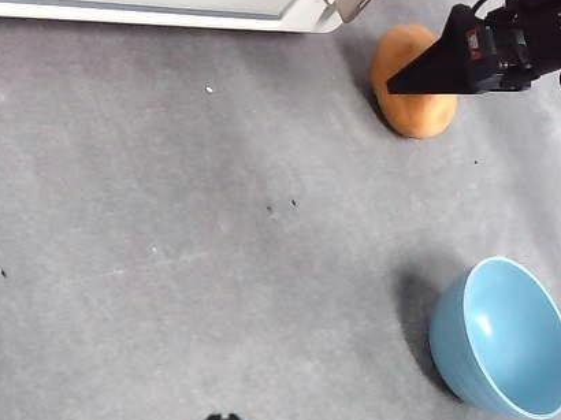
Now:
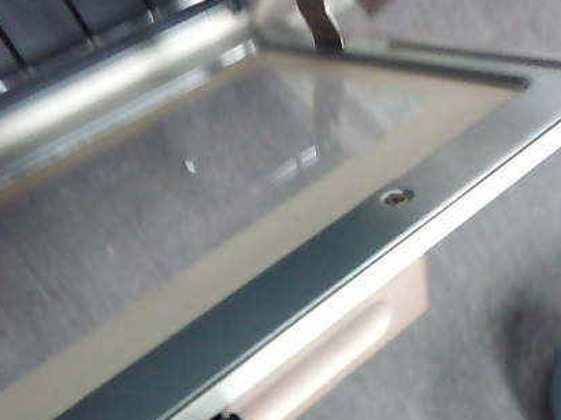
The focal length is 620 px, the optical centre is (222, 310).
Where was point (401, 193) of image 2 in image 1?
out of view
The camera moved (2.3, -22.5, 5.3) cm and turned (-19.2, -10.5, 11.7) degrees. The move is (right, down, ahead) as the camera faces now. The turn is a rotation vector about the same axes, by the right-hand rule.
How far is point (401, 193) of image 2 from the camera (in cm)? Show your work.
Same point in image 1: out of view, so can't triangulate
Depth by eye ≈ 15.1 cm
